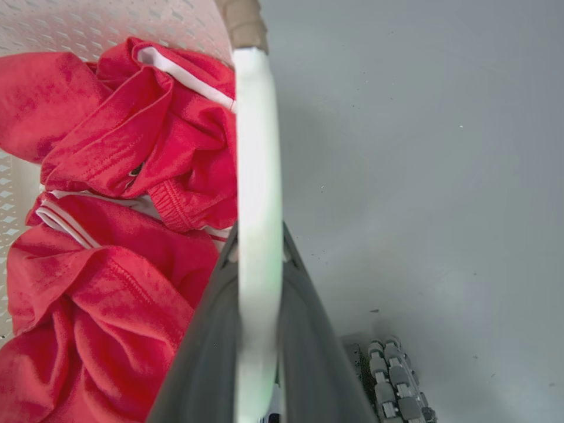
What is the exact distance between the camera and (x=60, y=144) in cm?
16.3

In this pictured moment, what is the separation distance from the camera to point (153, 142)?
18.2 centimetres

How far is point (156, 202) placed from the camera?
0.190m

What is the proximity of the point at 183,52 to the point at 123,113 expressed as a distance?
5.7 centimetres

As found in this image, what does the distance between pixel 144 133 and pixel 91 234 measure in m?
0.073

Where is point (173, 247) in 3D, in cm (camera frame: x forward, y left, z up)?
(19.6, 7.7, -2.5)

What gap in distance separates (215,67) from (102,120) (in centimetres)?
7.7

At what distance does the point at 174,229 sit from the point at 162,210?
17mm

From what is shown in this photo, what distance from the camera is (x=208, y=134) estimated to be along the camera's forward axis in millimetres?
199

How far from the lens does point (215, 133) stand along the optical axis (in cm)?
19.8

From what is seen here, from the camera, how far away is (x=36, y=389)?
138mm

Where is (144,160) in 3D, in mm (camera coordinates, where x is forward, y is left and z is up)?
(183, 92, 34)

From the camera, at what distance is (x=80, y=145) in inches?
6.46

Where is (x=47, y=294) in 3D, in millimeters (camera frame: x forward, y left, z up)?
(149, 132, -47)

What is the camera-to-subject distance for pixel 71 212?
0.563ft

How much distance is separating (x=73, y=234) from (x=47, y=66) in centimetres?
9.9

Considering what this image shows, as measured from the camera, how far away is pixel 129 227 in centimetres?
18.5

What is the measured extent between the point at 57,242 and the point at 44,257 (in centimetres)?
1.2
